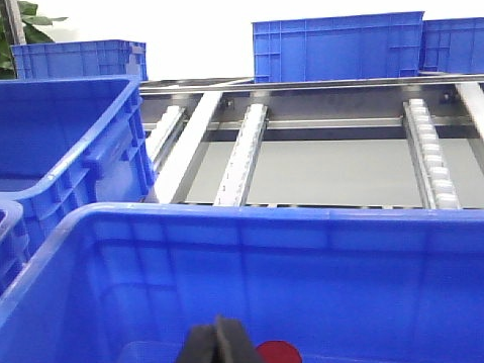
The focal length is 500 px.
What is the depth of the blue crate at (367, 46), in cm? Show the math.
Physical span: about 42.9 cm
Edge pixels: (253, 51), (419, 44)
Span in pixels = sqrt((419 - 253)^2 + (51 - 44)^2) = 166 px
Depth = focal length * physical span / span in pixels = 500 * 42.9 / 166 = 129.2 cm
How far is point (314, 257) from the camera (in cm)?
39.7
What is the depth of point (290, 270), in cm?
41.0
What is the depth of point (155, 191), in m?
0.728
